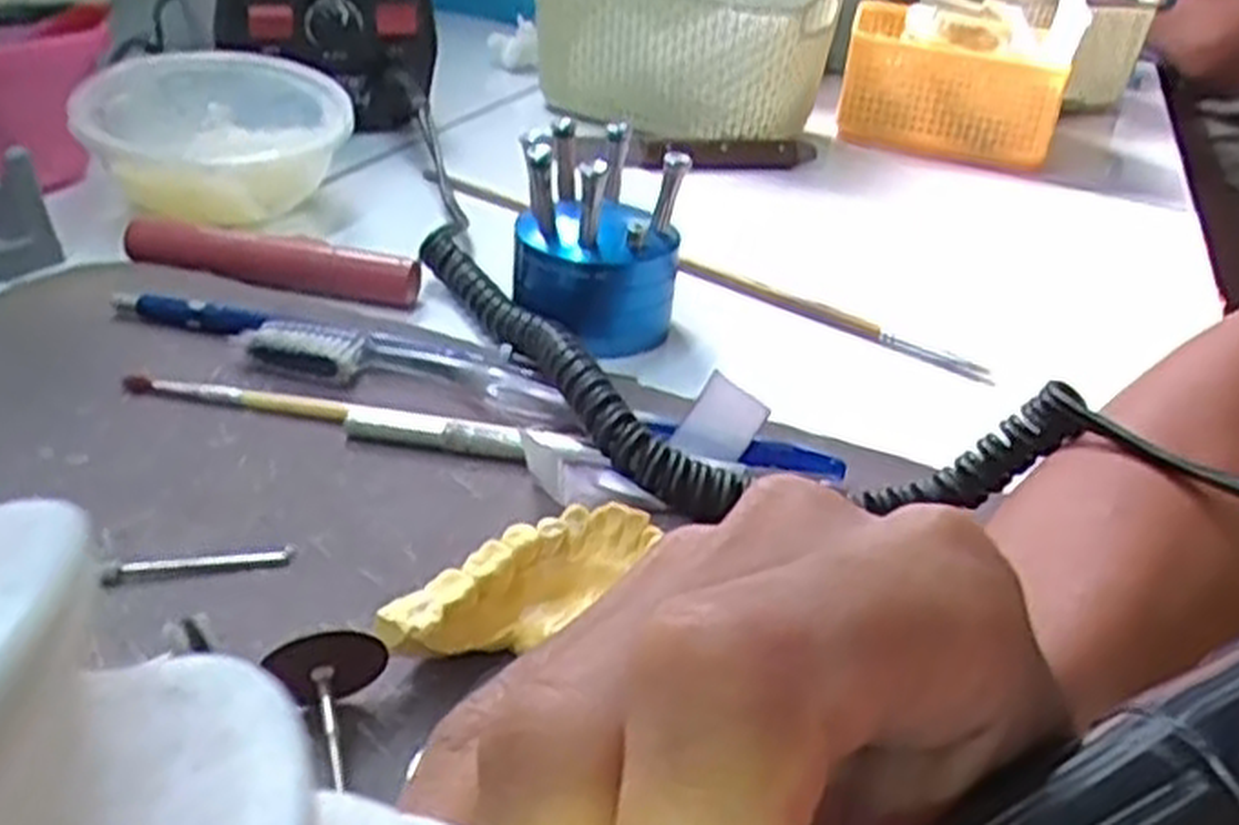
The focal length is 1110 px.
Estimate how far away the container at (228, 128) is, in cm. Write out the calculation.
Edge pixels: (67, 128), (354, 128)
Physical size ≈ 11.7 cm
Size in the image = 354 - 67 = 287 px
Distance = focal length · physical size / size in the image = 1110 · 11.7 / 287 = 45.3 cm
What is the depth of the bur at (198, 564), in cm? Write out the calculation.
Edge pixels: (100, 576), (295, 554)
Physical size ≈ 4.6 cm
Size in the image = √((295 - 100)² + (576 - 554)²) = 196 px
Distance = focal length · physical size / size in the image = 1110 · 4.6 / 196 = 26.1 cm
